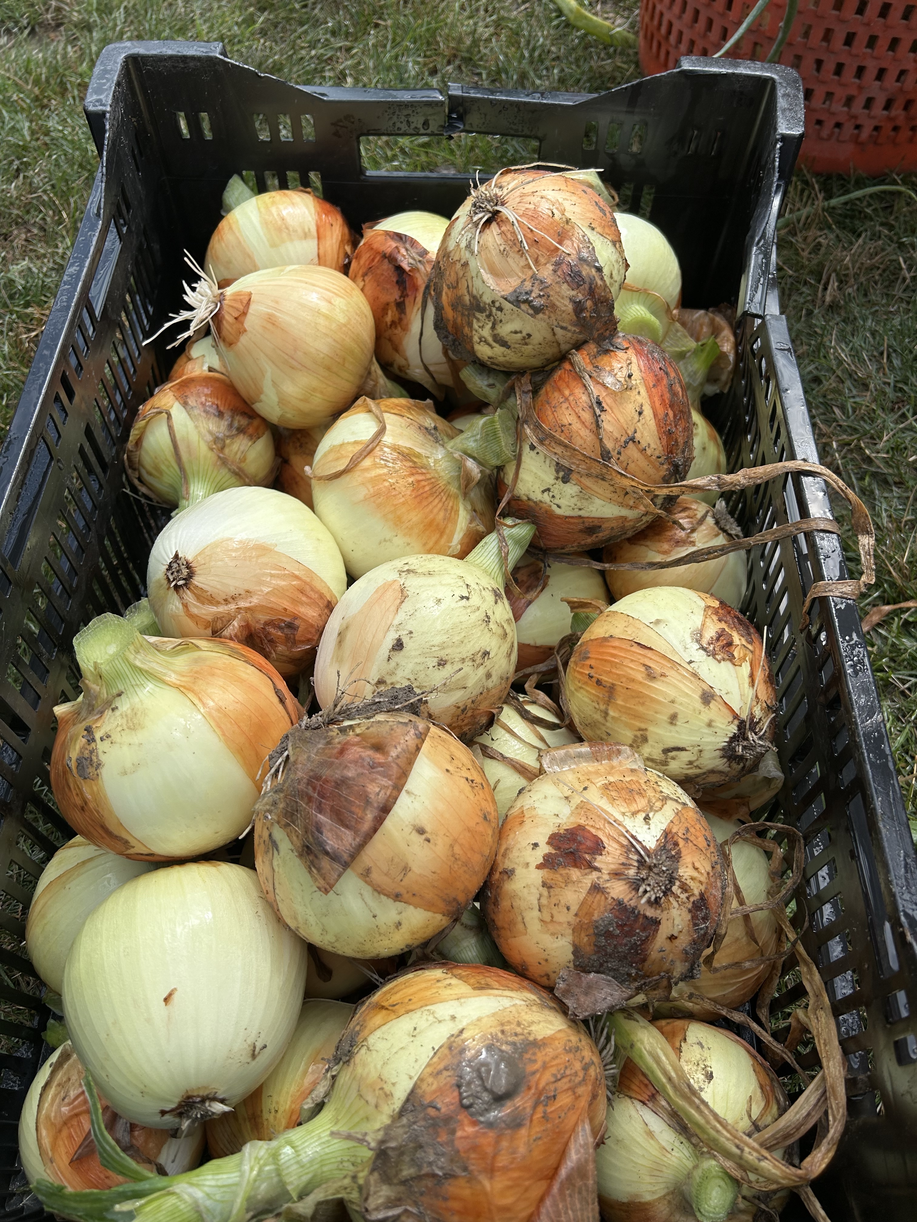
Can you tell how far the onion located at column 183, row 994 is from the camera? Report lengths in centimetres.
47.5 centimetres
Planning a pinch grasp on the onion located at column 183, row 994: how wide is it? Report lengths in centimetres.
10.2 centimetres
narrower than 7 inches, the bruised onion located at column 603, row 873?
Yes
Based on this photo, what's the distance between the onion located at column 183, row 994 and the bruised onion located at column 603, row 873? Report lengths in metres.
0.161 metres
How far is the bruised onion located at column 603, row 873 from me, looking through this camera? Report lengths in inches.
19.0 inches
